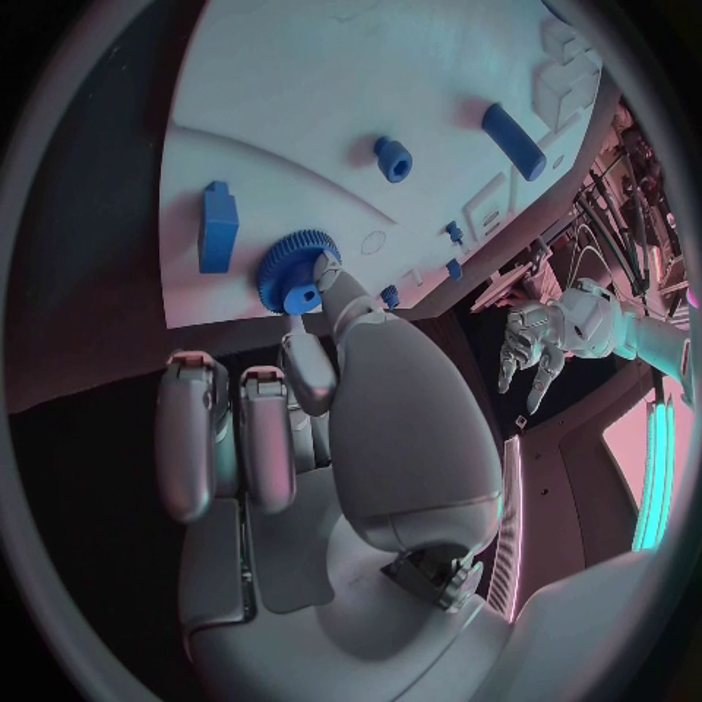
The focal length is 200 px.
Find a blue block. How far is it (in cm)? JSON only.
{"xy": [221, 225], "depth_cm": 5.5}
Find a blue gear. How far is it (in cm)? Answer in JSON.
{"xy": [291, 272], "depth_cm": 11.4}
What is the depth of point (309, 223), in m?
0.105
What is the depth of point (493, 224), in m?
0.198
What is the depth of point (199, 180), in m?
0.054
